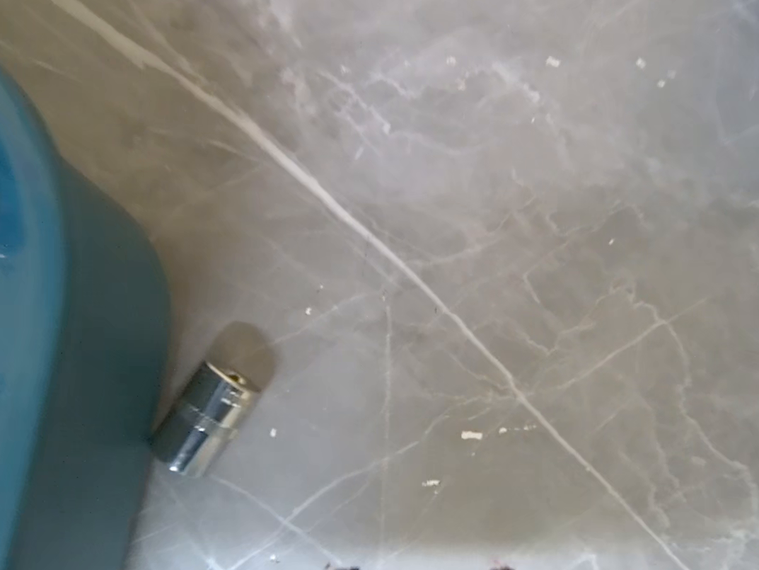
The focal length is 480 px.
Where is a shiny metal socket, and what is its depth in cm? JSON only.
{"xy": [217, 397], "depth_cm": 12.5}
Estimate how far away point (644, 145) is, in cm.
15.5
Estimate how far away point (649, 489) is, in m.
0.14
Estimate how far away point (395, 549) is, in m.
0.14
